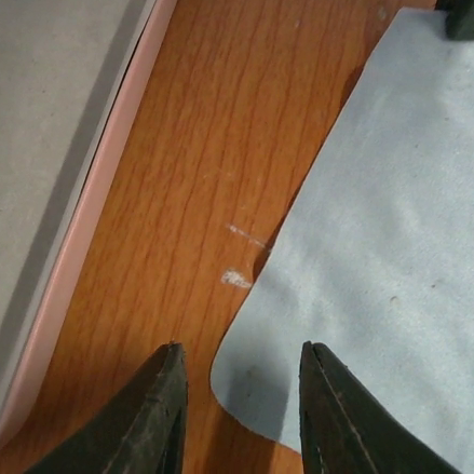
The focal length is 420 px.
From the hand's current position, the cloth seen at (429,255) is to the right.
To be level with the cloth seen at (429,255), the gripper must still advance 3 cm.
